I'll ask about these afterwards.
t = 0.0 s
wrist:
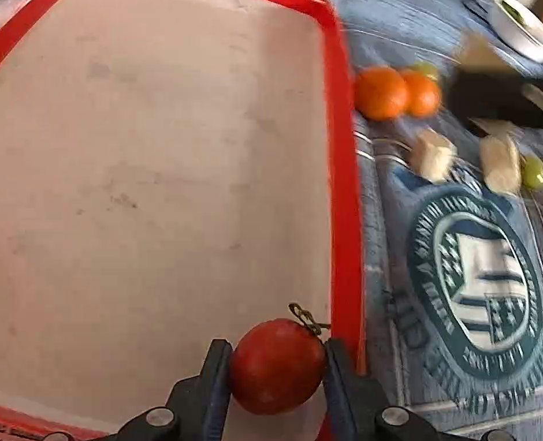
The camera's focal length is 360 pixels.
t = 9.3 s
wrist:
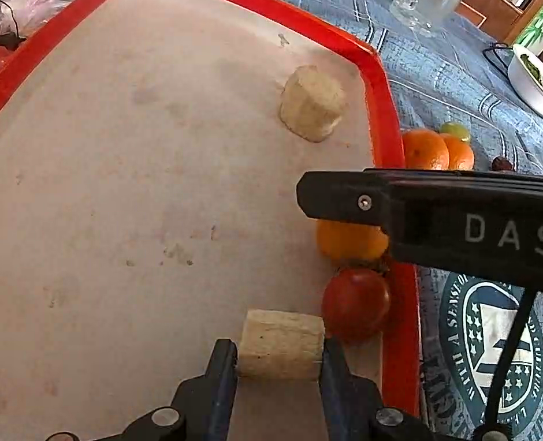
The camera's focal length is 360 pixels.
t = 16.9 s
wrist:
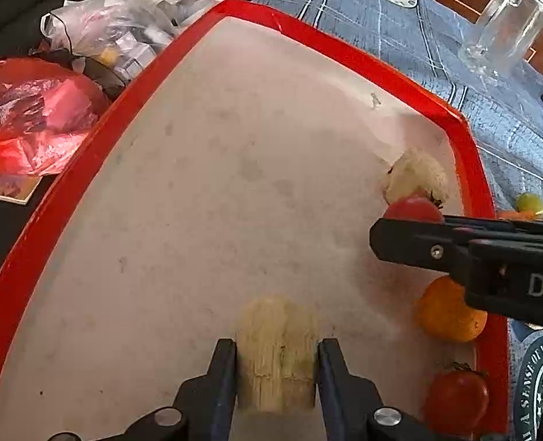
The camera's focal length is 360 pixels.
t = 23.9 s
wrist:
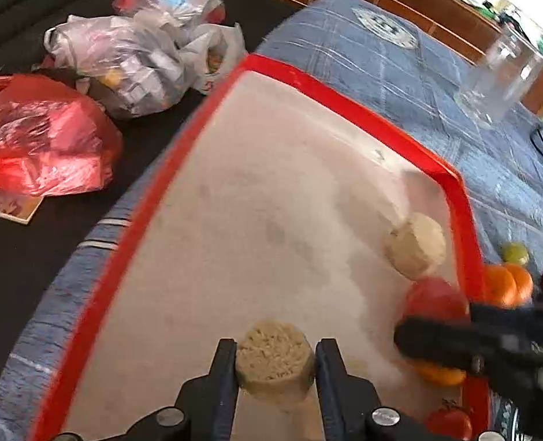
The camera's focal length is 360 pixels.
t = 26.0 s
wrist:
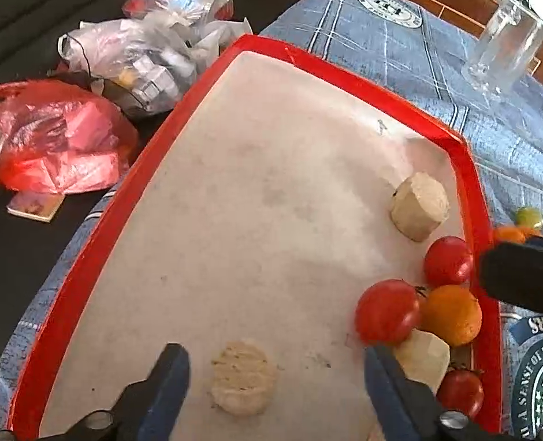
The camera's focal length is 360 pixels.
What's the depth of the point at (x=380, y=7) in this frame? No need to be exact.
Approx. 488 millimeters
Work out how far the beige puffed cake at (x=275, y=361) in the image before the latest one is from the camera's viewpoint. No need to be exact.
Approx. 104 millimeters
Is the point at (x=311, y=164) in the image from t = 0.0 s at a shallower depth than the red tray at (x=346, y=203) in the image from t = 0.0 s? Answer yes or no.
No
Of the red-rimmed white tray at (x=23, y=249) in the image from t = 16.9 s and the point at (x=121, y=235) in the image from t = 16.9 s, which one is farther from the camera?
The point at (x=121, y=235) in the image from t = 16.9 s
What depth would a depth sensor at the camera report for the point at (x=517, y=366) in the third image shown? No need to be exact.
Approx. 162 millimeters
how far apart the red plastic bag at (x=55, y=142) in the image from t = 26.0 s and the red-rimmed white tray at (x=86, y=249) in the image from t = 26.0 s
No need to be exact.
Approx. 479 millimeters
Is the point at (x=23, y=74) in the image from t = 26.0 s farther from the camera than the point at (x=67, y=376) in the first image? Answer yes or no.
Yes
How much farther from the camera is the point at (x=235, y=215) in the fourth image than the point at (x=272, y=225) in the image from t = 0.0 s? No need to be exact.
35 millimeters
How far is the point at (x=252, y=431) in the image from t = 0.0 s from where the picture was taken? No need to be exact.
Approx. 112 millimeters
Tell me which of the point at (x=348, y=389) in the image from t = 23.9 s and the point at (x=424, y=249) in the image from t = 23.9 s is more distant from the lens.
The point at (x=424, y=249) in the image from t = 23.9 s
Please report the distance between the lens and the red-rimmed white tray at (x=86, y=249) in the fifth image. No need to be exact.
Approx. 126 millimeters
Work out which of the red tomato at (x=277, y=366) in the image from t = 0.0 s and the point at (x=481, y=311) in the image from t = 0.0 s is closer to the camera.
The red tomato at (x=277, y=366) in the image from t = 0.0 s
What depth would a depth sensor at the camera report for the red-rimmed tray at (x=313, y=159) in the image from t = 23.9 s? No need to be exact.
Approx. 244 millimeters
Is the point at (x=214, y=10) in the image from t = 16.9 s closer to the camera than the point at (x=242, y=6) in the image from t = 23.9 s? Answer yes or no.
Yes
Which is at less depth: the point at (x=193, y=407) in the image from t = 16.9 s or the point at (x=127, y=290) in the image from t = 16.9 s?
The point at (x=193, y=407) in the image from t = 16.9 s
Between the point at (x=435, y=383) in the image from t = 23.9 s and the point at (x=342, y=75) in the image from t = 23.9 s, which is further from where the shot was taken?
The point at (x=342, y=75) in the image from t = 23.9 s
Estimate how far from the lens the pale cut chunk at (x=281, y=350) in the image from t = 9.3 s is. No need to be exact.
Approx. 105 millimeters
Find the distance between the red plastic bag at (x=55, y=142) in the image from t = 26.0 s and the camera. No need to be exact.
Approx. 491 millimeters
